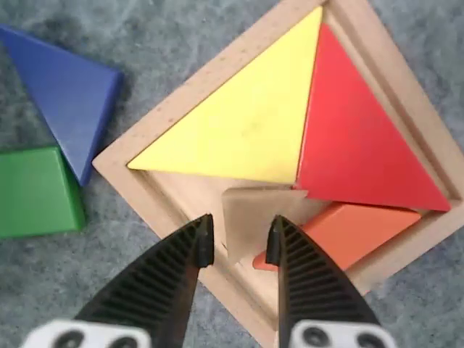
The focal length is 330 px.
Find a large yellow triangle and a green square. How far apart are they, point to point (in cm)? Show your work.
Large yellow triangle: pixel (238, 130), depth: about 13.4 cm
Green square: pixel (36, 192), depth: about 13.6 cm
Gap in the image plane: about 8.7 cm
Depth gap = 13.6 - 13.4 = 0.2 cm
Straight-line distance = sqrt(gap in the image plane^2 + depth gap^2) = sqrt(8.7^2 + 0.2^2) = 8.7 cm
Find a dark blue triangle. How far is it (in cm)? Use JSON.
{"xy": [68, 90], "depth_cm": 12.6}
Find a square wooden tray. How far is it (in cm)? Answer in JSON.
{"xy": [203, 87], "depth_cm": 13.0}
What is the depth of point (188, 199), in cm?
14.6
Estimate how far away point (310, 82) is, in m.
0.13
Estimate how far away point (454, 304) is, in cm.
16.7
